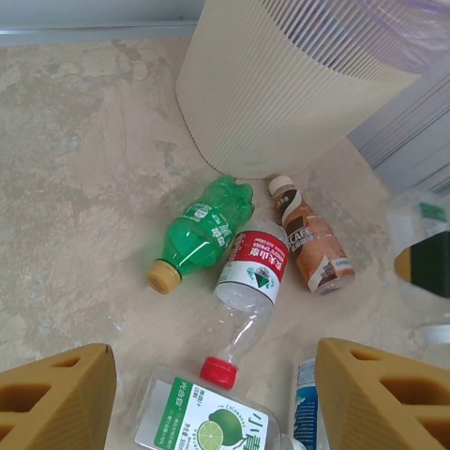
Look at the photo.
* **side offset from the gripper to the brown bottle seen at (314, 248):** Right 12 cm.
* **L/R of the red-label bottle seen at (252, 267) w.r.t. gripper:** Right.
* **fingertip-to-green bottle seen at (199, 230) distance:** 27 cm.
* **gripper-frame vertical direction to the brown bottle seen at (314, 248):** Down.
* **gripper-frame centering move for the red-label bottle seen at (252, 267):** Right 4 cm, then down 13 cm.
